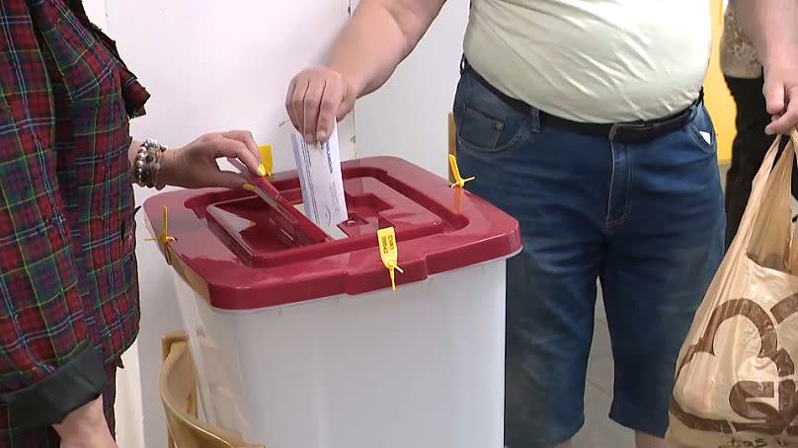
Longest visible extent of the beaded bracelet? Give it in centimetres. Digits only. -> 8
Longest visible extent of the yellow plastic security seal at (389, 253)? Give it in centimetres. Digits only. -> 9
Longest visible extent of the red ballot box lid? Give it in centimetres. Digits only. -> 52
